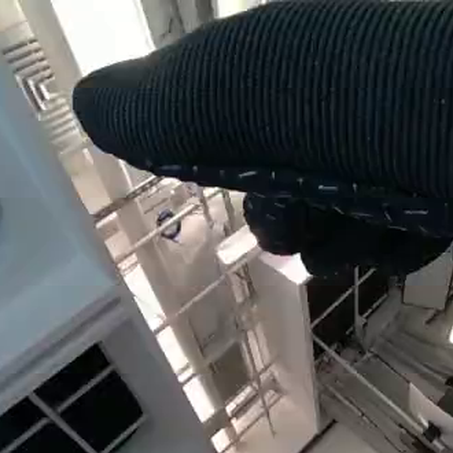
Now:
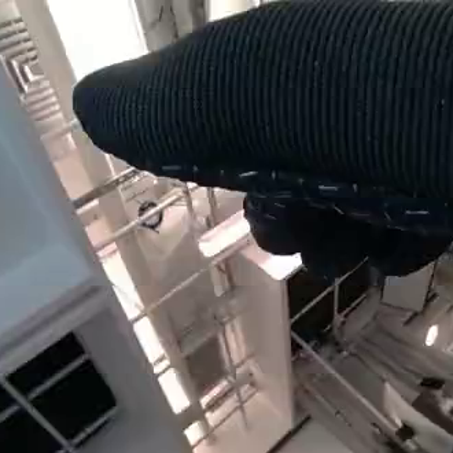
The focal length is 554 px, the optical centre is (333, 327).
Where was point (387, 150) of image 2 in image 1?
on the gripper
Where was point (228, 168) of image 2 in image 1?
on the gripper
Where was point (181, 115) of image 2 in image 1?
on the gripper
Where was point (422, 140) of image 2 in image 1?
on the gripper
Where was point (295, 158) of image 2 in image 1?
on the gripper
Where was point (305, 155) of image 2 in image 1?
on the gripper
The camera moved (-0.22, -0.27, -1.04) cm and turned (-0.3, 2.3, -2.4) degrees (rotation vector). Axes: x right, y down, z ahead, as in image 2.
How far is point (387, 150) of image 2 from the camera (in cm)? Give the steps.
Same point in image 1: it moves with the camera, so can't triangulate
Estimated depth ≈ 6.8 cm
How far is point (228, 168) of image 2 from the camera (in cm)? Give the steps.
Same point in image 1: it moves with the camera, so can't triangulate
Estimated depth ≈ 8.1 cm
